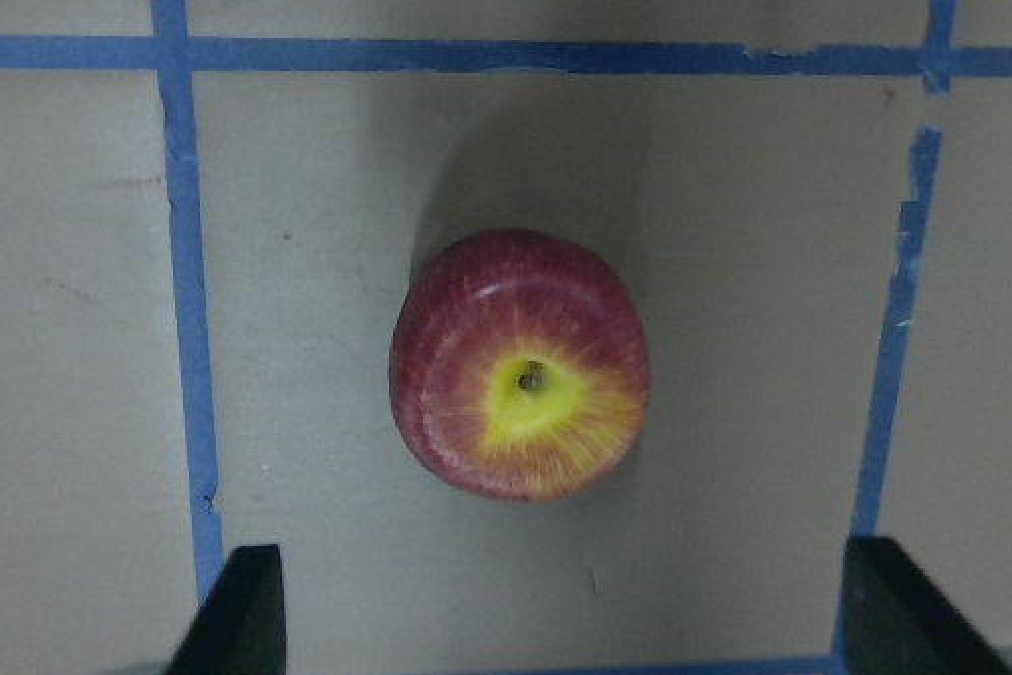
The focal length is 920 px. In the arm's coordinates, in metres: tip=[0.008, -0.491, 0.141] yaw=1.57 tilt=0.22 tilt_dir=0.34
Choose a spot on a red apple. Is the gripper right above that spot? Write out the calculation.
Red apple: pixel (516, 372)
Where the gripper would land: (506, 342)
Offset right in the picture ≈ 0.003 m
Offset up in the picture ≈ -0.010 m
Picture right, in the arm's axes = (cos(yaw), sin(yaw)) = (cos(1.57), sin(1.57)) = (0.001, 1.000)
Picture up, in the arm's axes = (-sin(yaw), cos(yaw)) = (-1.000, 0.001)
Move = offset right × picture right + offset up × picture up = 0.003 × (0.001, 1.000) + (-0.010) × (-1.000, 0.001) = (0.010, 0.003) m
Goal = tip + move = (0.008, -0.491) + (0.010, 0.003) = (0.018, -0.488) m
Length of the move = √(0.010² + 0.003²) = 0.010 m
Lined up (within 0.02 m)? 0.010 < 0.02, so yes
